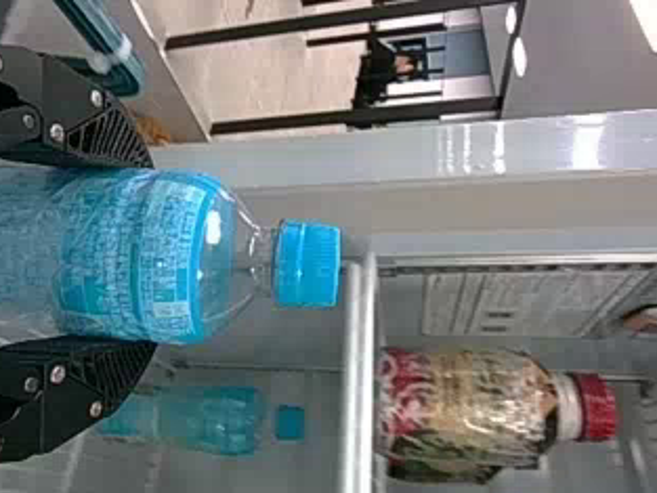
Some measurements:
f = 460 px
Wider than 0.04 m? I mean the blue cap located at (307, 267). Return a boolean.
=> False
